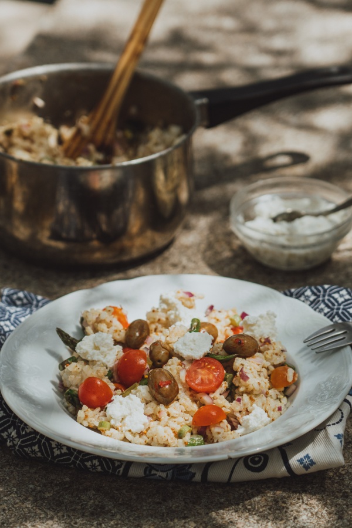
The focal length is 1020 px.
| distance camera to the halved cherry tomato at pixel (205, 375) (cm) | 72.3 |
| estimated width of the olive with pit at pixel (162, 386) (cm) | 2.0 |
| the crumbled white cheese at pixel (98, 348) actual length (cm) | 3.2 |
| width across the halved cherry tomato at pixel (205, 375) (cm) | 2.8 |
